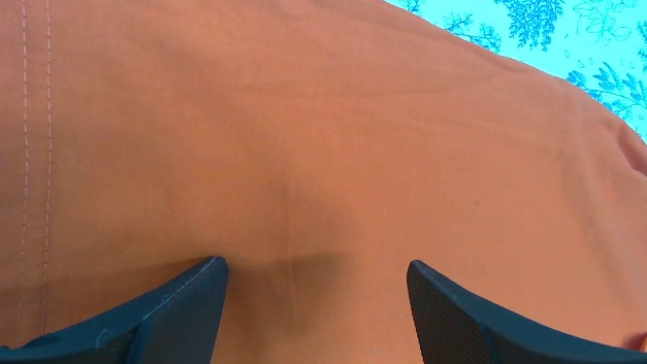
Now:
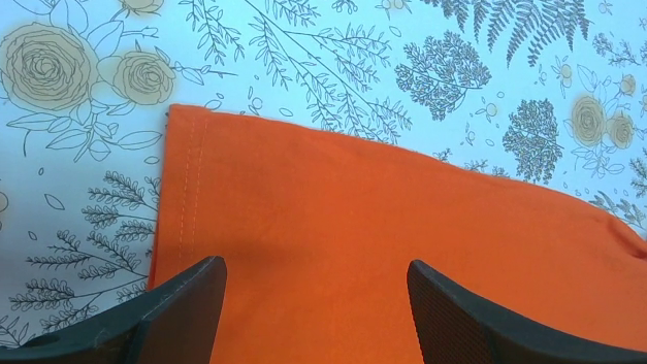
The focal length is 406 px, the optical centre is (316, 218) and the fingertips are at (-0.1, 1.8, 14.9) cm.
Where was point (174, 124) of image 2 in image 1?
out of view
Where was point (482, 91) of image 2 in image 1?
out of view
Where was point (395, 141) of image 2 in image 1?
out of view
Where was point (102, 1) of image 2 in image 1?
out of view
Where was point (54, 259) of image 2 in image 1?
out of view
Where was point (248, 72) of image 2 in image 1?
out of view
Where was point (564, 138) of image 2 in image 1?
out of view
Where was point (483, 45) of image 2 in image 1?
out of view
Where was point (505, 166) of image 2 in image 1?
[494, 24]
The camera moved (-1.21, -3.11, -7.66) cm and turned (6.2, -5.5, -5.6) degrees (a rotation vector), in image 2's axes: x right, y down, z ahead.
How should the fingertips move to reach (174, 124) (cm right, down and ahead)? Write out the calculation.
Match in image 1: out of view, so can't triangulate
Depth by eye: about 20.1 cm
Right of the camera = (x - centre x) * depth / focal length = (174 - 316) * 20.1 / 406 = -7.0 cm
Down from the camera = (y - centre y) * depth / focal length = (124 - 218) * 20.1 / 406 = -4.7 cm
From the fingertips = (right, down, depth) - fingertips = (-7.0, -4.7, 20.1) - (-0.1, 1.8, 14.9) = (-6.9, -6.5, 5.2) cm
Between the fingers? no
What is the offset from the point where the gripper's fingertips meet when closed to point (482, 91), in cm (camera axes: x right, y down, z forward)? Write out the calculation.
Match in image 1: out of view, so can't triangulate
Depth by eye: about 27.2 cm
Right of the camera = (x - centre x) * depth / focal length = (482 - 316) * 27.2 / 406 = 11.1 cm
Down from the camera = (y - centre y) * depth / focal length = (91 - 218) * 27.2 / 406 = -8.5 cm
From the fingertips = (right, down, depth) - fingertips = (11.1, -8.5, 27.2) - (-0.1, 1.8, 14.9) = (11.2, -10.3, 12.3) cm
Between the fingers? no
